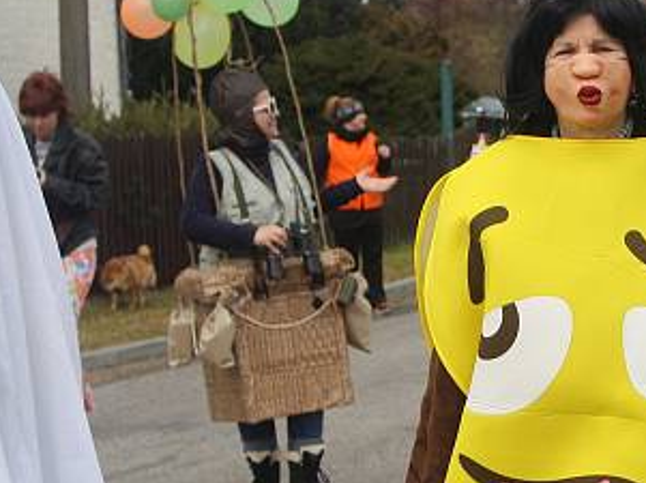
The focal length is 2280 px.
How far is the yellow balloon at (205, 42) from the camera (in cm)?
1097.7
